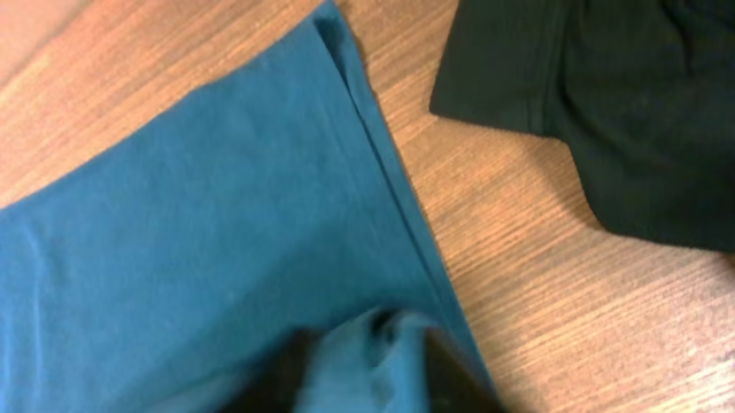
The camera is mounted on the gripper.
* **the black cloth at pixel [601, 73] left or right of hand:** right
